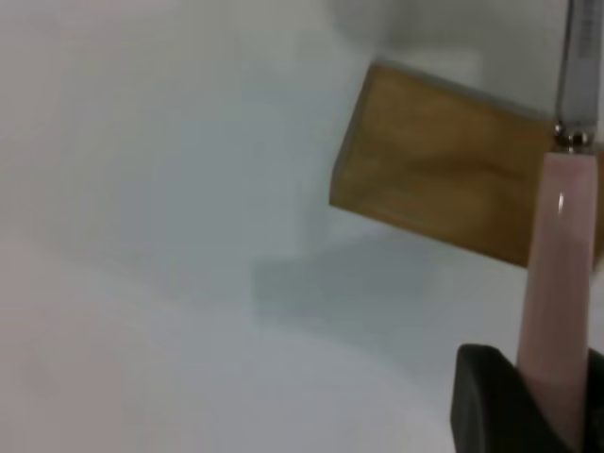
- point (558, 408) vs point (376, 420) farther: point (376, 420)
- viewer distance to point (214, 19): 14.9 cm
- point (433, 427)/point (100, 163) closer to camera: point (100, 163)
- point (399, 384) z-depth: 18.3 cm
- point (312, 249) distance to camera: 16.9 cm
- distance from point (558, 408) to point (399, 384): 8.1 cm
- real distance point (312, 249) to point (100, 163): 6.5 cm
